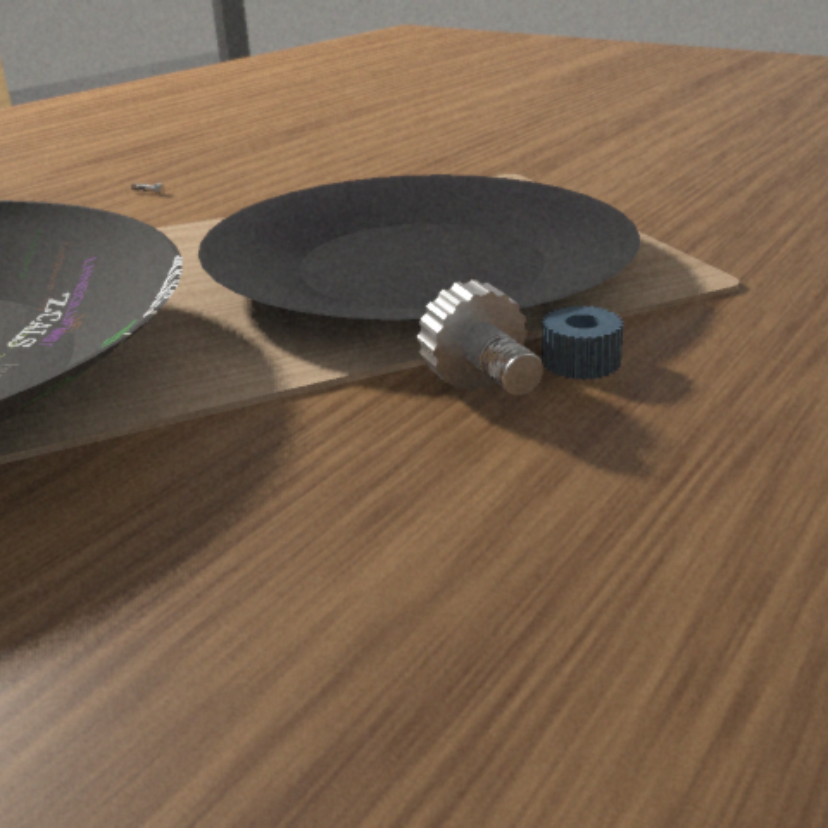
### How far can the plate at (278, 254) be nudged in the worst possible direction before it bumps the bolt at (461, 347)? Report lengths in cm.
0.4 centimeters

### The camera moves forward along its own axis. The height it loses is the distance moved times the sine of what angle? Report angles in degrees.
29°

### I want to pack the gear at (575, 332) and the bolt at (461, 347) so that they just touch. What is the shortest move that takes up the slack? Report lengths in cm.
1.0 centimeters

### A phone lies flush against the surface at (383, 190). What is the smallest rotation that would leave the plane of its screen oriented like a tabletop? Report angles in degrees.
17°

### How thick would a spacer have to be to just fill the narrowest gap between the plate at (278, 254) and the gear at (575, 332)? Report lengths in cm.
0.3 centimeters

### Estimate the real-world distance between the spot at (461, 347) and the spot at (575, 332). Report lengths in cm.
4.5 centimeters

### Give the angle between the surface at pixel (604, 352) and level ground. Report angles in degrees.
89°

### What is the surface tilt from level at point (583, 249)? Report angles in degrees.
18°

